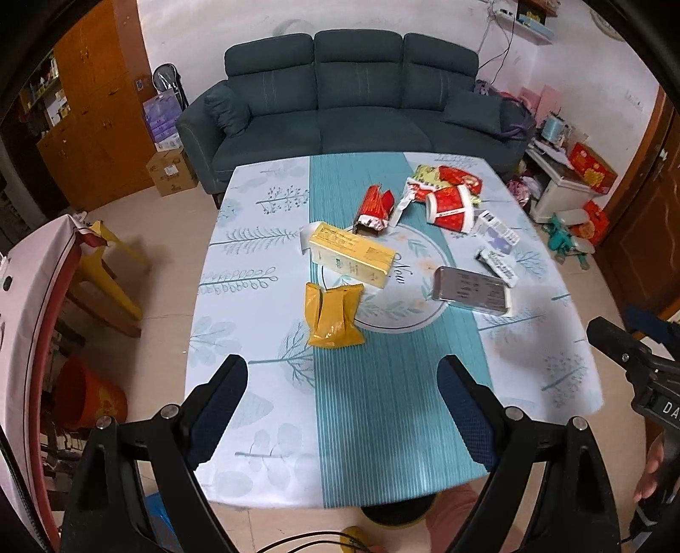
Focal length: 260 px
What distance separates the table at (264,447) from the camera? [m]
approximately 0.253m
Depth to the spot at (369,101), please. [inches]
approximately 56.1in
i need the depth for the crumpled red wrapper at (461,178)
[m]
approximately 0.470m
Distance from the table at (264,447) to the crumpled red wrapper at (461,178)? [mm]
approximately 577mm
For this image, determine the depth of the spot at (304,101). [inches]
approximately 55.3in
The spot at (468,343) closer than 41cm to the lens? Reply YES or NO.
YES
